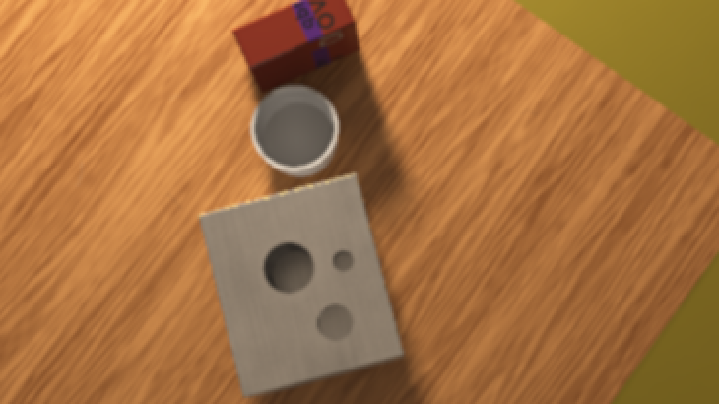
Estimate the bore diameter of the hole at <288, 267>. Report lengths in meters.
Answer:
0.022 m
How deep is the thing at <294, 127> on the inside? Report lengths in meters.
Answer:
0.022 m
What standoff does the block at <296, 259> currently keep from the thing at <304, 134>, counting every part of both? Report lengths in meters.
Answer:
0.018 m
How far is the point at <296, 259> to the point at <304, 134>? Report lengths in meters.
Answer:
0.077 m
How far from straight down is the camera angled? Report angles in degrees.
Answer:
10 deg
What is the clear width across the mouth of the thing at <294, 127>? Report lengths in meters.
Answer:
0.039 m
